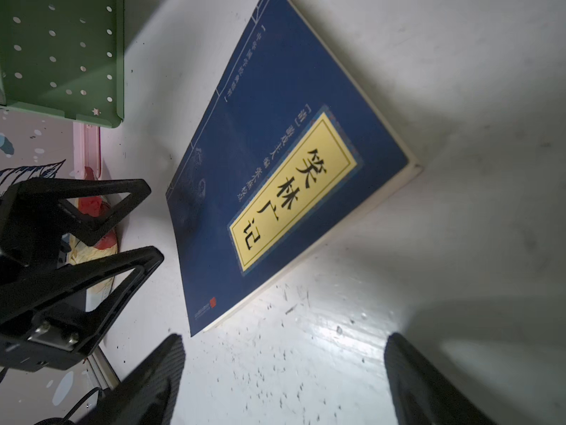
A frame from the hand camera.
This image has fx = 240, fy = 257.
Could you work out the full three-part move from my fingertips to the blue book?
0.5 centimeters to the right, then 5.6 centimeters up, then 5.6 centimeters forward

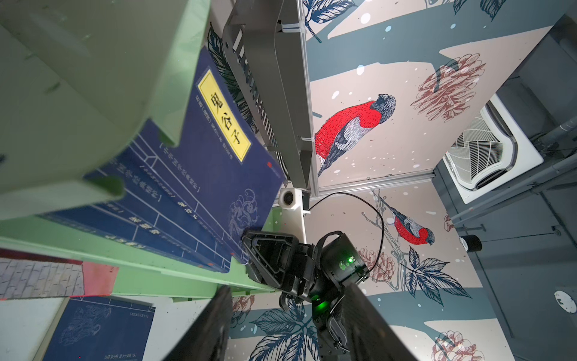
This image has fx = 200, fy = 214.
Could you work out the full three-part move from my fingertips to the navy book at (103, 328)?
31.6 centimeters to the left, then 28.8 centimeters down, then 13.7 centimeters forward

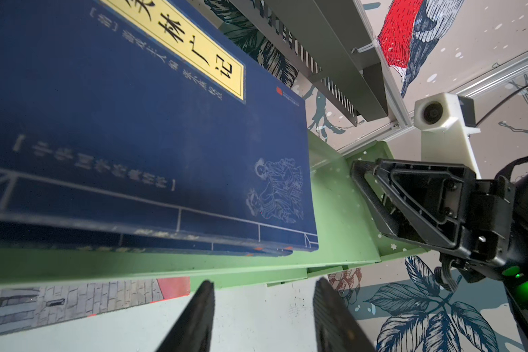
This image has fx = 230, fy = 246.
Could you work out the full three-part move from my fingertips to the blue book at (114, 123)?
5.7 centimeters to the left, then 6.0 centimeters up, then 2.2 centimeters forward

